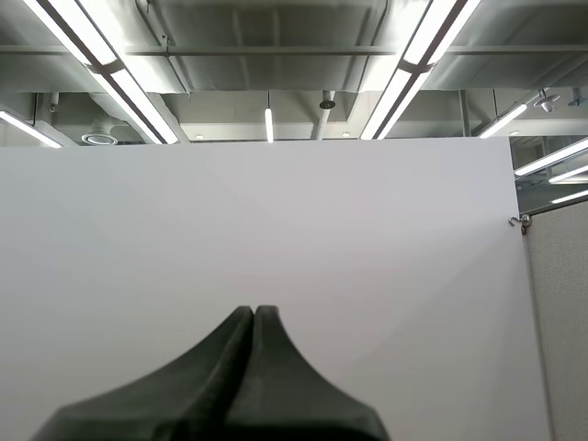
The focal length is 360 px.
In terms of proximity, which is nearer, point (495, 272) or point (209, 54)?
point (495, 272)

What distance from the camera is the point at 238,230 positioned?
0.603 meters

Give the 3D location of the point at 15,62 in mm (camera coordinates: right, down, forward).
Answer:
(-1853, -1056, 2334)

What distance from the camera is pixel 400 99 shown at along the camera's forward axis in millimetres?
2518

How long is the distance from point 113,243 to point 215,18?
178.0cm

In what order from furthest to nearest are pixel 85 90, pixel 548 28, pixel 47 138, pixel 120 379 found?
pixel 47 138 > pixel 85 90 > pixel 548 28 > pixel 120 379

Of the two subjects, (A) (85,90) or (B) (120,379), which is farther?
(A) (85,90)

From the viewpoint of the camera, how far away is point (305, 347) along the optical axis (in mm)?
572

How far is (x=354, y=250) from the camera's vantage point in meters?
0.602

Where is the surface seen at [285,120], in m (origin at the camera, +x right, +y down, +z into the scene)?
(-0.119, -1.043, 3.635)

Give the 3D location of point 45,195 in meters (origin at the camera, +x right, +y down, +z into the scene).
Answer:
(-0.431, -0.048, 0.607)

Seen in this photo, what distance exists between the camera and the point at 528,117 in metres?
3.349

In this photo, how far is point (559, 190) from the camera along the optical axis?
16.201ft

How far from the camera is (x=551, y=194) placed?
16.482 feet

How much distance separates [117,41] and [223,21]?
0.664 meters

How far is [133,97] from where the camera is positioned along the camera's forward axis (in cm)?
226.2

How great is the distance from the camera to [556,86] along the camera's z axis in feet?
9.263

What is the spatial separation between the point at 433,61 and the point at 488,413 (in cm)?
206.4

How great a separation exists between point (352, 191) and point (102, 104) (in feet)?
9.995

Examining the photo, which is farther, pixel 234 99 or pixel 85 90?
pixel 234 99

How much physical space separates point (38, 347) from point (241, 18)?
6.320 feet

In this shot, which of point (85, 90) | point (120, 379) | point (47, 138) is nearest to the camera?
point (120, 379)

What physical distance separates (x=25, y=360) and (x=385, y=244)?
0.607 meters
